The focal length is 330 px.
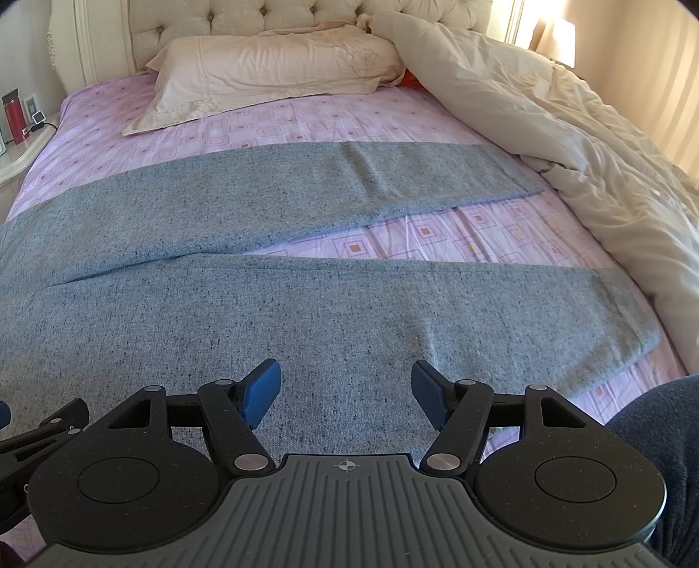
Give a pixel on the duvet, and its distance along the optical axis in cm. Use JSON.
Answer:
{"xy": [568, 144], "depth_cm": 41.6}

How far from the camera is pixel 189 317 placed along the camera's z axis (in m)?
0.24

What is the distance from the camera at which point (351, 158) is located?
400mm

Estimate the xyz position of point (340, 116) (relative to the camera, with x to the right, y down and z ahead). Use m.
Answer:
(-0.017, -0.315, 0.506)

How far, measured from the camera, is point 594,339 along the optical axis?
10.00 inches

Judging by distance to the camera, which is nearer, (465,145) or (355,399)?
(355,399)

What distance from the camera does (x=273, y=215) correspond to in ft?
1.04

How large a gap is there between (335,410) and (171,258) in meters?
0.20

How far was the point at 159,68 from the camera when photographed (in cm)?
60.9

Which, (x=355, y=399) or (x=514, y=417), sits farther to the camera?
(x=355, y=399)

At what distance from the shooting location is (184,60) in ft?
1.49

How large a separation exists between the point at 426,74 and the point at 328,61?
0.710ft

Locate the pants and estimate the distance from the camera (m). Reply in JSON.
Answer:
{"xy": [305, 306], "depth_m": 0.258}

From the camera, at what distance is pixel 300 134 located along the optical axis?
443 mm

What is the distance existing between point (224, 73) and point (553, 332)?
68.3 centimetres

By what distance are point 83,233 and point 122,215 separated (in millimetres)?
53

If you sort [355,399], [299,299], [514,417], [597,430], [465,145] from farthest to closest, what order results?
[465,145]
[299,299]
[355,399]
[514,417]
[597,430]

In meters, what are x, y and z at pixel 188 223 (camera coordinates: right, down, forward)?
(-0.165, -0.074, 0.298)

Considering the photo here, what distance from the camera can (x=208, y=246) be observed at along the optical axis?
271 mm
